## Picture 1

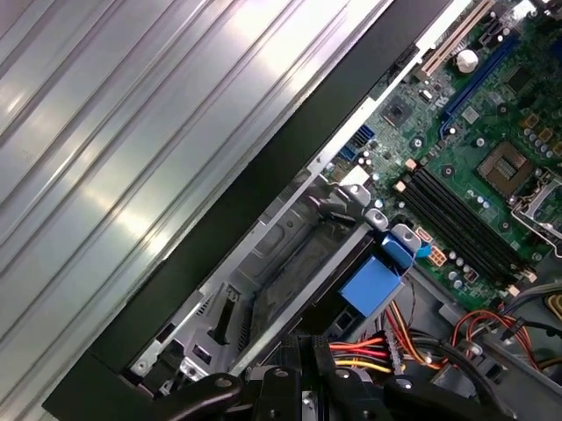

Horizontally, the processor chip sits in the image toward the right.
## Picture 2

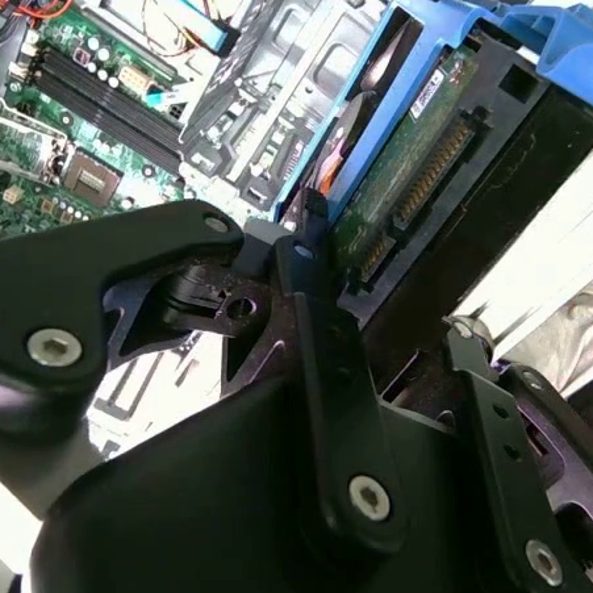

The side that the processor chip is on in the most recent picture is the left.
